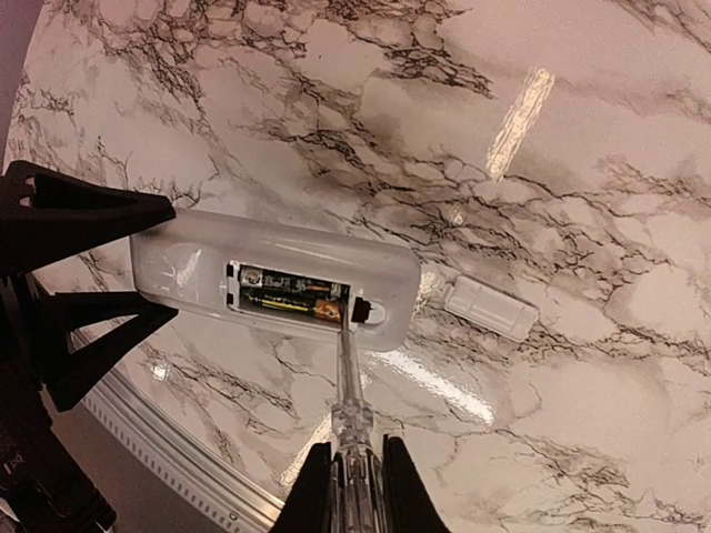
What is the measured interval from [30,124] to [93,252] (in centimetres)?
21.5

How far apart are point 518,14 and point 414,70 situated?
0.07 meters

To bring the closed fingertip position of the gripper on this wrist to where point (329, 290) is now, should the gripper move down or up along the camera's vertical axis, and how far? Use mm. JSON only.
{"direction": "up", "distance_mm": 41}

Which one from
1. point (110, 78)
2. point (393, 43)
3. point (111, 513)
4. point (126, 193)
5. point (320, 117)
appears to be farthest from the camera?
point (110, 78)

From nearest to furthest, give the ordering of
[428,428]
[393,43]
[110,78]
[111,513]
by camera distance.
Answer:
1. [111,513]
2. [393,43]
3. [428,428]
4. [110,78]

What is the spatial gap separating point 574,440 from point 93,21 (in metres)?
0.57

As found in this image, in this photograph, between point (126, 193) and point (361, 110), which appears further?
point (361, 110)

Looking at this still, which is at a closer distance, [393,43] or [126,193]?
[126,193]

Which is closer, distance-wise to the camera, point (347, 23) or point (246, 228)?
point (246, 228)

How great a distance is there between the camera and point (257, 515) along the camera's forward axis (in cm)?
34.2

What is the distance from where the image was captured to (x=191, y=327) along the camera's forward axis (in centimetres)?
30.5

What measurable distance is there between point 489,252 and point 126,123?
312mm

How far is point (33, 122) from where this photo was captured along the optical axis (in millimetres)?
342

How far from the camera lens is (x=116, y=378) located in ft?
1.20

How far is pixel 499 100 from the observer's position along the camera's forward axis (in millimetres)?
195

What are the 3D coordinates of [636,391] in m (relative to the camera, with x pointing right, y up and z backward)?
(0.197, -0.087, -0.199)

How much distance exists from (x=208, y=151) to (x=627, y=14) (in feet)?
0.99

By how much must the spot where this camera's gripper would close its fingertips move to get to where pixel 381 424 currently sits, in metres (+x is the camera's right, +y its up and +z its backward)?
(0.023, -0.068, -0.172)

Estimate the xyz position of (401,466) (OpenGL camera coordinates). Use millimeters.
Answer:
(12, -45, -76)

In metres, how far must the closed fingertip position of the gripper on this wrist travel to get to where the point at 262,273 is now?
0.08

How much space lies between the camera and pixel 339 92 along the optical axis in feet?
0.73

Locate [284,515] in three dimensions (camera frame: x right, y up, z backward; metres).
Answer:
(-0.012, -0.047, -0.060)

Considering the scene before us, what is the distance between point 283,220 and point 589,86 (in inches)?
8.38

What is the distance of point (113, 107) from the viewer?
28.9 cm

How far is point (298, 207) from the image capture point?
249 millimetres

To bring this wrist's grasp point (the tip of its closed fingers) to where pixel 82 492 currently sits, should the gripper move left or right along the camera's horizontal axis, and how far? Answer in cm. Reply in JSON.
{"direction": "left", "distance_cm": 6.5}

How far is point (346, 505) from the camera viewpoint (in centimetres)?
7.1
